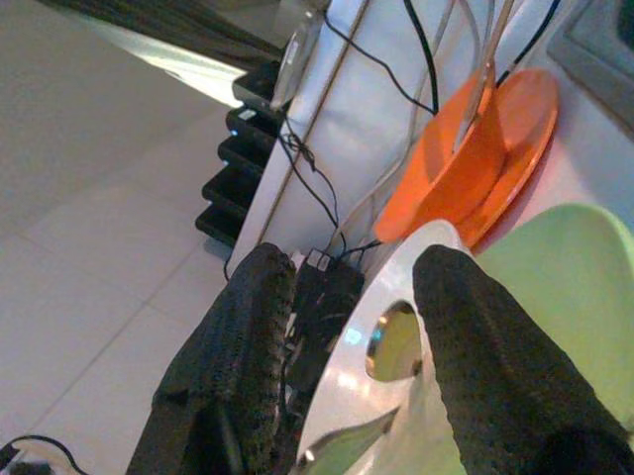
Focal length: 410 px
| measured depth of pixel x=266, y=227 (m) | 0.73 |
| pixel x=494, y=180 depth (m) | 0.34 |
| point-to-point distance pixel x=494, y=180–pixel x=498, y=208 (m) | 0.06 |
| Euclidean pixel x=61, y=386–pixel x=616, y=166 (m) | 0.70 |
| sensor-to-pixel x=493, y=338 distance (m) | 0.07 |
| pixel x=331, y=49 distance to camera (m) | 0.51 |
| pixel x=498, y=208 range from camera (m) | 0.29 |
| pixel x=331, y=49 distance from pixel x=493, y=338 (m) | 0.51 |
